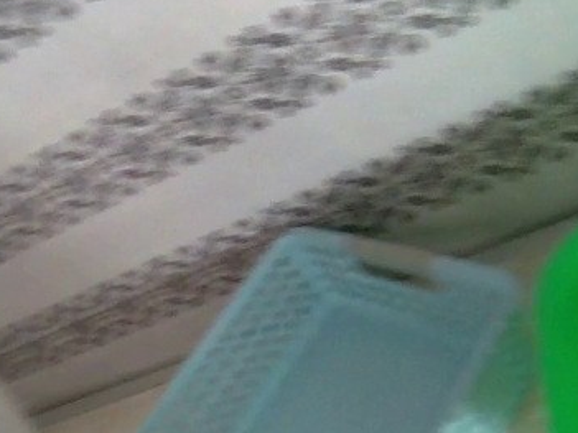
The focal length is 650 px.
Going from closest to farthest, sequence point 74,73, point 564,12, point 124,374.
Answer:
point 564,12 → point 74,73 → point 124,374

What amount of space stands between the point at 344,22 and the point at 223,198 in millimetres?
168

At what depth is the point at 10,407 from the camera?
2.004 ft

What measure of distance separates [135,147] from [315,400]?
23.5cm

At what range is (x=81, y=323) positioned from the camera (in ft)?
2.008

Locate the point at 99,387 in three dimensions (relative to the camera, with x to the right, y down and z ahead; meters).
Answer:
(-0.204, 0.184, 0.680)

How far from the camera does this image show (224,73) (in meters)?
0.442

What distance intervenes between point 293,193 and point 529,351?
20.9cm

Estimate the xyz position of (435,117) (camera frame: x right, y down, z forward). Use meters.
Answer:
(0.103, -0.069, 0.464)

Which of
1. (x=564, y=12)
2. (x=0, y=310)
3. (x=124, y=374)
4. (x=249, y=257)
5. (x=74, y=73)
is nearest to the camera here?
(x=564, y=12)

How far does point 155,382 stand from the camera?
2.059 ft

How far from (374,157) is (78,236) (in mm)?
254

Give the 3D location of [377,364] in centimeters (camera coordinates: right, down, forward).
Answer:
(6.6, 11.1, 48.1)

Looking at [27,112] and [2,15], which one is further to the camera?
[27,112]

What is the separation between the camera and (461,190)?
0.505 meters

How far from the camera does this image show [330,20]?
1.372ft

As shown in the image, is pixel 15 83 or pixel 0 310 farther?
pixel 0 310

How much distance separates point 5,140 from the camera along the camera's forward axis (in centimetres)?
47.7

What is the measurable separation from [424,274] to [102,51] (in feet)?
0.845

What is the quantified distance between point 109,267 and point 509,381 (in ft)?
1.133

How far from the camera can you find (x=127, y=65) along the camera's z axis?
0.438 meters

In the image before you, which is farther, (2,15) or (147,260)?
(147,260)

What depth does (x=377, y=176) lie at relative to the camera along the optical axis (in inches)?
19.59
